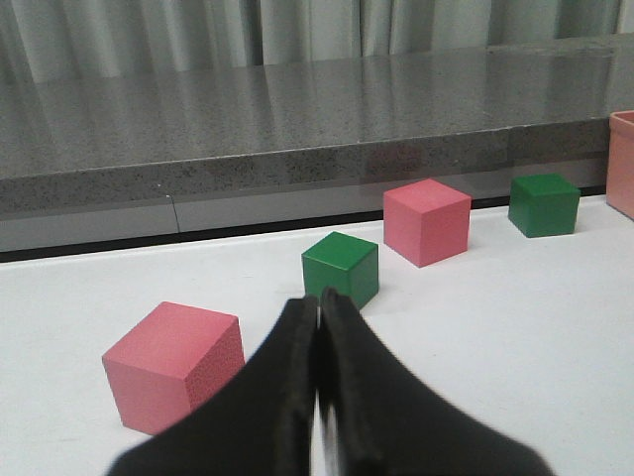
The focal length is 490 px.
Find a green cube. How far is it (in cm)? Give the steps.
Location: (342, 262)
Edges: (302, 257), (378, 278)
Size in pixels = sqrt((378 - 302)^2 + (278 - 257)^2) = 79 px
True size: about 6.9 cm
Depth = focal length * true size / size in pixels = 490 * 6.9 / 79 = 42.8 cm
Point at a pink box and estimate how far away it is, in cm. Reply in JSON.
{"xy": [179, 356], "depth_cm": 29.5}
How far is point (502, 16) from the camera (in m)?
1.125
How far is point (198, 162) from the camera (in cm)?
50.3
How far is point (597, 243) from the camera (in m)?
0.485
